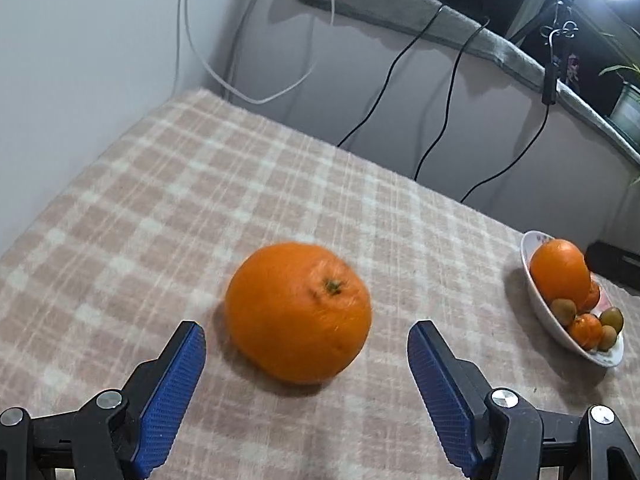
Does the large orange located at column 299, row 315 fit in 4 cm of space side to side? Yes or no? No
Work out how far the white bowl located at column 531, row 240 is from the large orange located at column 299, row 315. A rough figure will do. 31 cm
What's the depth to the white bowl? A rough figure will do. 34 cm
